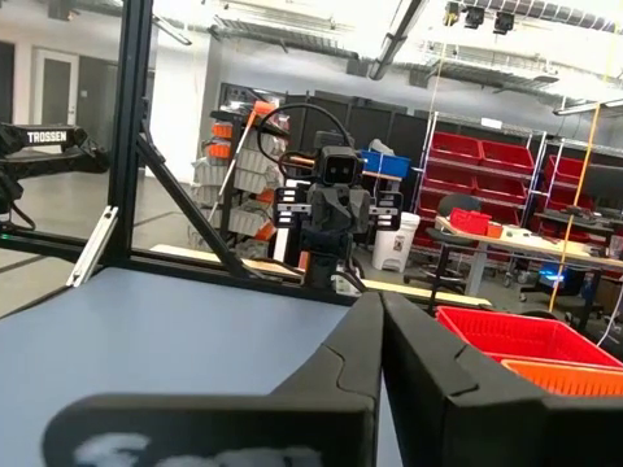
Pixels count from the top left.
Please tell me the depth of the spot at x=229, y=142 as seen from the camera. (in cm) The spot at x=229, y=142 sits about 274.4 centimetres away.
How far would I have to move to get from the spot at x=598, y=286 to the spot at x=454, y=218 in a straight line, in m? Straight line: 1.563 metres.
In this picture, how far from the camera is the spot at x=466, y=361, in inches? It's 2.6 inches away.
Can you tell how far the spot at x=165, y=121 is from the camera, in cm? Roughly 427.4 centimetres.
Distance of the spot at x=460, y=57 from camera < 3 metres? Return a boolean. false
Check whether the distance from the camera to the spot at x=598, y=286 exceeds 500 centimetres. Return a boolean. false
